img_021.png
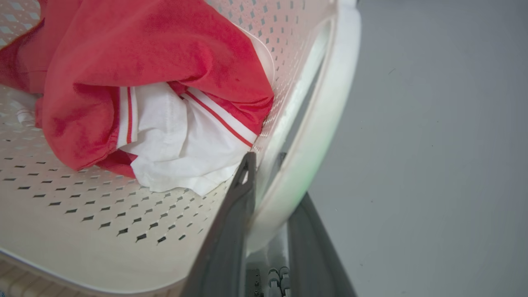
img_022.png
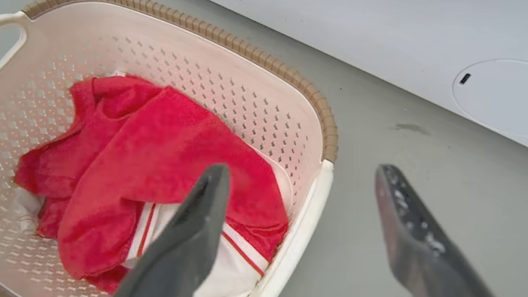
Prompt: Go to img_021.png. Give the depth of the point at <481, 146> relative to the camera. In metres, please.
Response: 0.43

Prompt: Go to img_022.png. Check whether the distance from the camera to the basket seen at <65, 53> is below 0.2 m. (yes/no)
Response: No.

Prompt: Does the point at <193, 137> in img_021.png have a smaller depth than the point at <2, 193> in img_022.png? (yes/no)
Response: Yes.

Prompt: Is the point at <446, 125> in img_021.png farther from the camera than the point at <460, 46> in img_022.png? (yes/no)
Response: Yes.

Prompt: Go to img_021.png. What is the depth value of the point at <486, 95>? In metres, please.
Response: 0.43

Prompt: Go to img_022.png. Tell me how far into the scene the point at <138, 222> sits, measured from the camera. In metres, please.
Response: 0.34

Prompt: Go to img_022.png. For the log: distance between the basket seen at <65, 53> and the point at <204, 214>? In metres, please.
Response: 0.35

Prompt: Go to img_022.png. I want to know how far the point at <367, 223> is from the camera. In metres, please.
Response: 0.41

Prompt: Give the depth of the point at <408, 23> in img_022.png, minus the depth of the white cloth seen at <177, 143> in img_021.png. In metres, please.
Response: 0.17

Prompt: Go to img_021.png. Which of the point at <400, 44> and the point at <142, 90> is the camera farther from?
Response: point at <400, 44>

